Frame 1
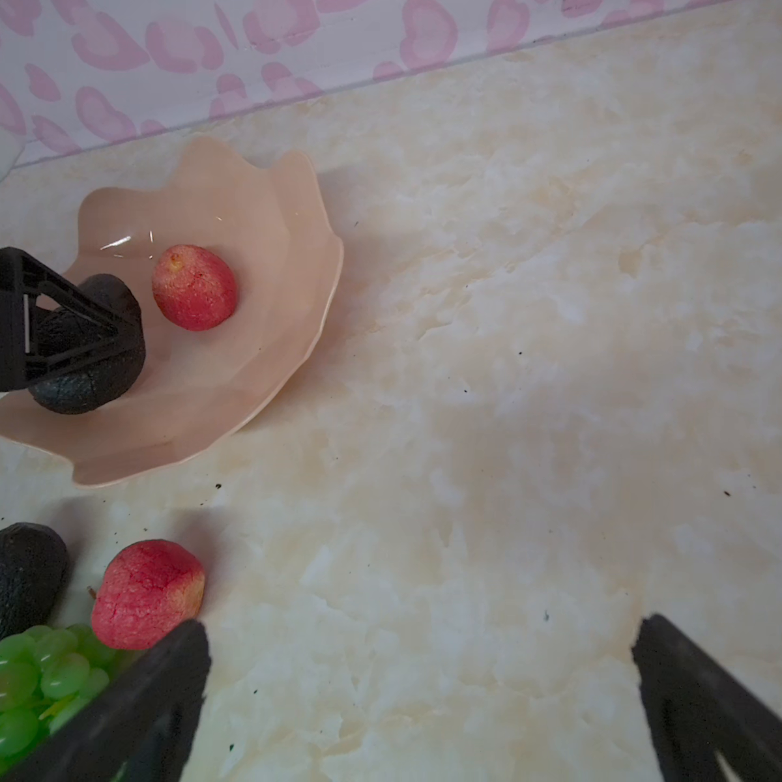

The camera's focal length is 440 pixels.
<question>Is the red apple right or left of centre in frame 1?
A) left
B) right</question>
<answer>A) left</answer>
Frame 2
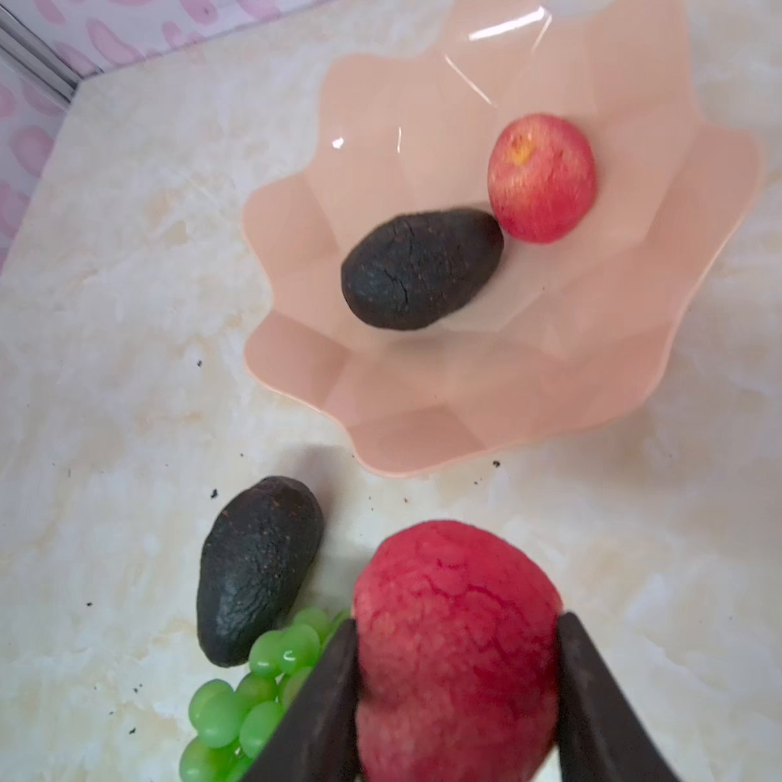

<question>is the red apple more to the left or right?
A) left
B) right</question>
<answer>B) right</answer>
